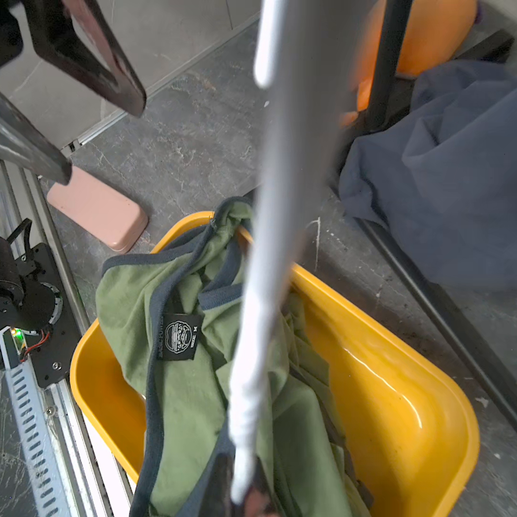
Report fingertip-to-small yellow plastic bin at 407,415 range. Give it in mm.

292

